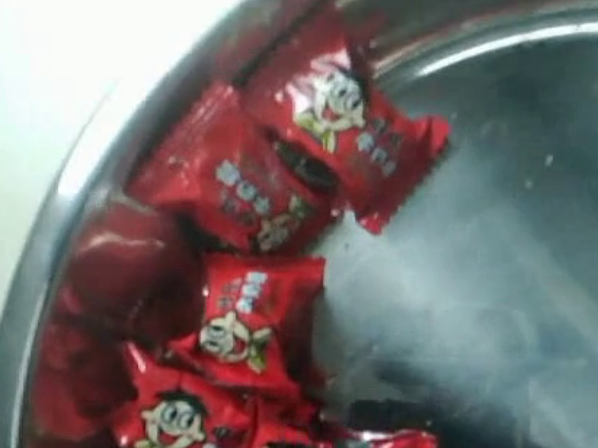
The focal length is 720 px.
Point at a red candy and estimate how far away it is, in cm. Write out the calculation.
Position in the image: (217, 169)
Endpoints: (171, 131), (301, 247)
Span in the image = sqrt((301 - 171)**2 + (247 - 131)**2) = 174 px
True span ~ 3.6 cm
Depth = focal length * true span / span in the image = 720 * 3.6 / 174 = 14.9 cm
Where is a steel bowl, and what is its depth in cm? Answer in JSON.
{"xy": [579, 285], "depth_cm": 14.9}
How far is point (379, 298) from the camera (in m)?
0.157
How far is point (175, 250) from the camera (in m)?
0.146
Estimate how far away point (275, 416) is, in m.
0.145
